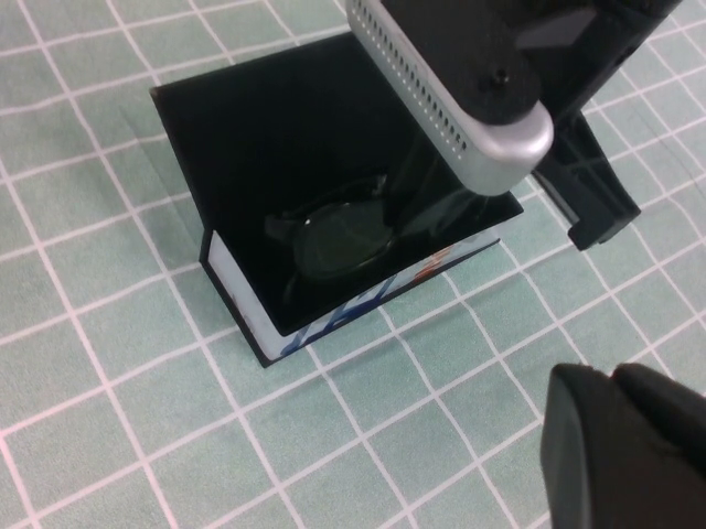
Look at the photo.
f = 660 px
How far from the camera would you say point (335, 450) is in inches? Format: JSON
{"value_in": 12.8}
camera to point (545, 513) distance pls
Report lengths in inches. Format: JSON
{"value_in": 13.3}
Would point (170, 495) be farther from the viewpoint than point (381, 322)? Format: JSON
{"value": false}
